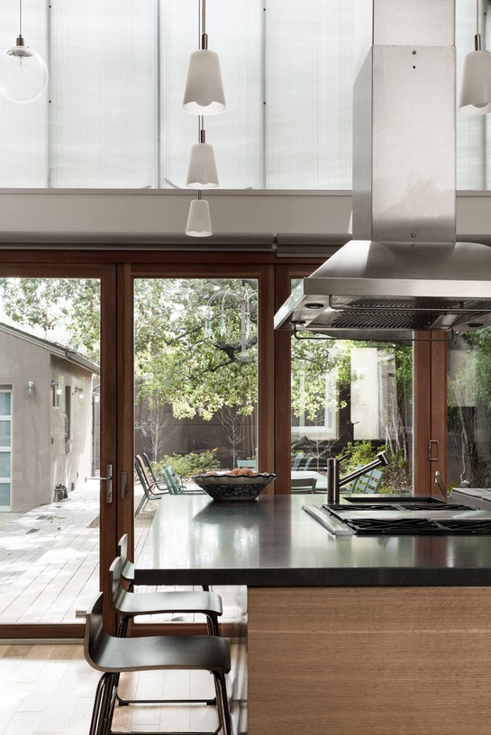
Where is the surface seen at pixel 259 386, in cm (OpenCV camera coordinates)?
(8, 12, 483)

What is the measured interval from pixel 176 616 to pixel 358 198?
2.77 meters

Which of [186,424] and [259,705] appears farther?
[186,424]

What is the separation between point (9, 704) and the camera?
356 centimetres

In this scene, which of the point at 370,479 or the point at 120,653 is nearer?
the point at 120,653

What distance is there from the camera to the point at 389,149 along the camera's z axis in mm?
2872

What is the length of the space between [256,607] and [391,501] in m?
1.51

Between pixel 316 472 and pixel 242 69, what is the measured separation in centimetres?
247

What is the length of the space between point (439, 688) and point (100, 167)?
12.1ft

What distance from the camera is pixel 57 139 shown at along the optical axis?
15.8 feet

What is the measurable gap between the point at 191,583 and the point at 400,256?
137 cm

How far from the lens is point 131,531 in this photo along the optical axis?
479 cm

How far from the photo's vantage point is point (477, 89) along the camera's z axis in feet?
10.00

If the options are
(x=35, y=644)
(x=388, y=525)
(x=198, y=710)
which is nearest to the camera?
(x=388, y=525)

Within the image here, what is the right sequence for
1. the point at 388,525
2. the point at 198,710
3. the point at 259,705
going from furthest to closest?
the point at 198,710
the point at 388,525
the point at 259,705

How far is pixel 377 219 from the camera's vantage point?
9.38ft

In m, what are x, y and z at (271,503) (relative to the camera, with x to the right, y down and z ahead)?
(0.11, 0.60, 3.50)

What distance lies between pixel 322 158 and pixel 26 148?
1.76 m

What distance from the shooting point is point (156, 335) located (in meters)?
4.83

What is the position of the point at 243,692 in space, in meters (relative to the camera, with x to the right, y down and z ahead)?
(0.00, 0.93, 2.25)

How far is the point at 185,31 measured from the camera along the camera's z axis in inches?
194

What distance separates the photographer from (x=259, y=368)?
4.83m

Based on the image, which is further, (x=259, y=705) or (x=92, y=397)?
(x=92, y=397)
